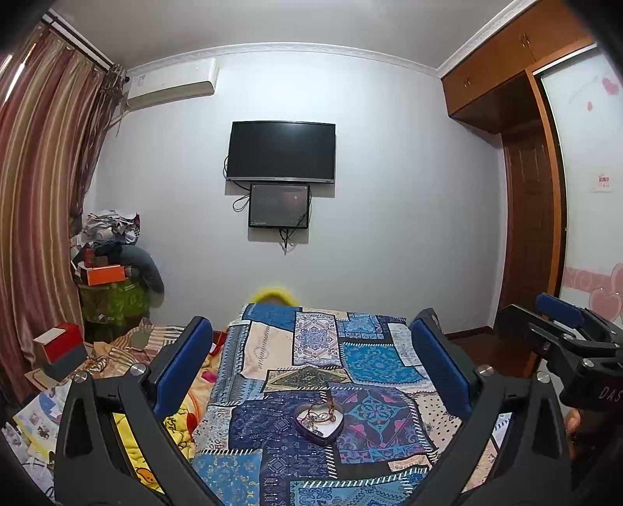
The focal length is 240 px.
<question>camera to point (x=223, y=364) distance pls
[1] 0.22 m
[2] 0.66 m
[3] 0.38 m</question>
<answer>[2] 0.66 m</answer>
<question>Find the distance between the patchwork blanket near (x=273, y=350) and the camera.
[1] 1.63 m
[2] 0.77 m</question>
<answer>[2] 0.77 m</answer>
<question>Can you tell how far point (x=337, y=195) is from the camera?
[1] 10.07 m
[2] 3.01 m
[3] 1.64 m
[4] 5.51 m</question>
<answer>[3] 1.64 m</answer>
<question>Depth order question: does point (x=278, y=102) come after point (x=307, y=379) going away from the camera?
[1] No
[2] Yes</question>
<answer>[2] Yes</answer>
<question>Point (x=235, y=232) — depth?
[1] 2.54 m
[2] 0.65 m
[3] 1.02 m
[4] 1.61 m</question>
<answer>[4] 1.61 m</answer>
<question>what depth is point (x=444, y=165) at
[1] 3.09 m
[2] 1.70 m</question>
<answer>[2] 1.70 m</answer>
